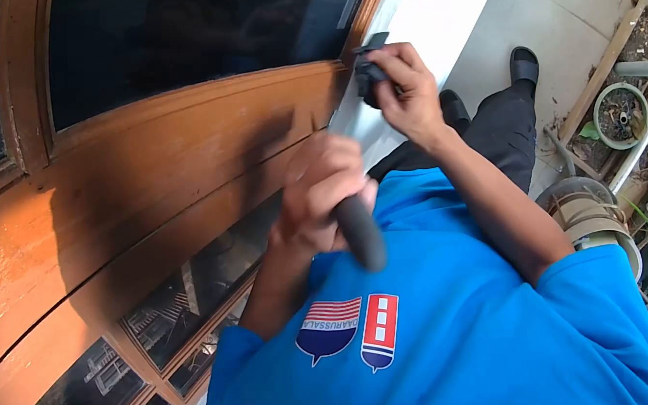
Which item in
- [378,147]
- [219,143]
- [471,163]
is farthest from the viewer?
[378,147]

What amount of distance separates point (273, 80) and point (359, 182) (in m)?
0.146

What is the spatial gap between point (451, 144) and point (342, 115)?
19.6 cm

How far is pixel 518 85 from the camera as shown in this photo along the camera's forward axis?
0.834 m

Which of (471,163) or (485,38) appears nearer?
(471,163)

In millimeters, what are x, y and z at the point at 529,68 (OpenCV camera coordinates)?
(716, -468, 799)

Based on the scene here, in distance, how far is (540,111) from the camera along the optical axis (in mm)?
881

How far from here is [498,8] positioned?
0.782 meters

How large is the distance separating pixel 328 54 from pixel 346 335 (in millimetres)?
344

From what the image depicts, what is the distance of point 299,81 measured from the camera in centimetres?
31.6

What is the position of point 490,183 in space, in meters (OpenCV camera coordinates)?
(0.196, -0.020, 0.316)

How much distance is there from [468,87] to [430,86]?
806mm

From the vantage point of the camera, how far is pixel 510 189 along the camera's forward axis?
0.310m

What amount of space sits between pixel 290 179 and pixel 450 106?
98.8cm

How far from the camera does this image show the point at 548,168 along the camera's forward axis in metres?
0.976

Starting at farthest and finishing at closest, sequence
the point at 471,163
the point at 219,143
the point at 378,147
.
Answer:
the point at 378,147
the point at 471,163
the point at 219,143

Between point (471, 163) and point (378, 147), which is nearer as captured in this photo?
point (471, 163)

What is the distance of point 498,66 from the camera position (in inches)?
34.03

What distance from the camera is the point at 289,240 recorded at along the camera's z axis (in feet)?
0.968

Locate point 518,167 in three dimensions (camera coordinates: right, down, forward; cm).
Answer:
(32.9, -5.4, 43.2)

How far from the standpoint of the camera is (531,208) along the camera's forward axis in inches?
11.62

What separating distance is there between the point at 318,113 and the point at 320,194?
0.787 ft
